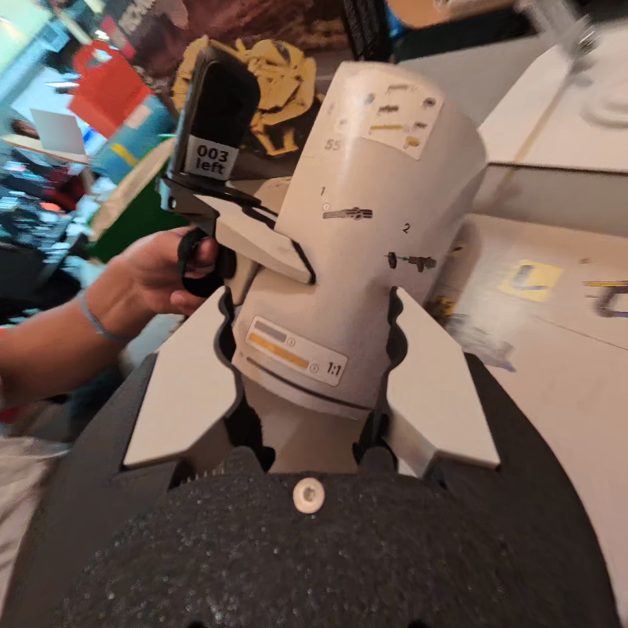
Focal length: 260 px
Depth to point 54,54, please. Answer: Approx. 383.7 cm.
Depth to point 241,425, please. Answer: Approx. 7.5 cm.
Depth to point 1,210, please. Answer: Approx. 313.0 cm.
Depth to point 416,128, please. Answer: Approx. 14.0 cm.
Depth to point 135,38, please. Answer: Approx. 35.1 cm.
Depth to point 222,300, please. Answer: Approx. 11.8 cm.
